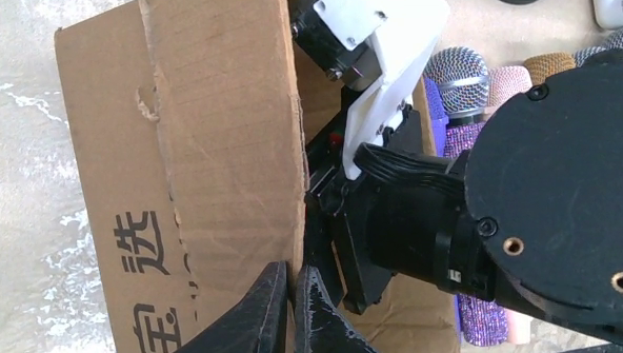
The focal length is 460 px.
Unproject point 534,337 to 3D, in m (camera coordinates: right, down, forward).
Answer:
(0.212, 0.153, 0.420)

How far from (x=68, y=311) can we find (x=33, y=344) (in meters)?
0.029

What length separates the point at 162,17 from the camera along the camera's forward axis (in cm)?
16.1

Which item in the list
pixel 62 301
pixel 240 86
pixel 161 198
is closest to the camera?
pixel 240 86

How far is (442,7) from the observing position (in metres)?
0.169

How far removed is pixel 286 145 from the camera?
138mm

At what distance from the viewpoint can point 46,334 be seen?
288 mm

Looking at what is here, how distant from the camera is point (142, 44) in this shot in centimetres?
16.9

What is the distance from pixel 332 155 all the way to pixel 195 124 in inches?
2.23

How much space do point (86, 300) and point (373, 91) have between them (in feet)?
0.790

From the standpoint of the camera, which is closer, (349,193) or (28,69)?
(349,193)

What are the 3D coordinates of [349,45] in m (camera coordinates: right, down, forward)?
(0.013, -0.044, 0.155)

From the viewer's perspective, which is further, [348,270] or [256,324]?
[348,270]

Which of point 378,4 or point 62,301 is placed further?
point 62,301

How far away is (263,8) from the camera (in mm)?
138

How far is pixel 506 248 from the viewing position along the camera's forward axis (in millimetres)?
110

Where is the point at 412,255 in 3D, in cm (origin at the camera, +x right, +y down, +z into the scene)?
(4.2, 3.3, 18.9)

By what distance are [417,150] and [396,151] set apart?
0.093 feet

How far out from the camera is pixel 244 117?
0.477 feet

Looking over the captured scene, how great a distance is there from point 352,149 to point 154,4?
0.291 ft

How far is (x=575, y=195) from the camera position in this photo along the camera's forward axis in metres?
0.103

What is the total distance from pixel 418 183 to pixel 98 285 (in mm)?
227

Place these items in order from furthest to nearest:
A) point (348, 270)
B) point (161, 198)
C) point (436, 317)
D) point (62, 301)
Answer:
point (62, 301) > point (436, 317) > point (348, 270) > point (161, 198)
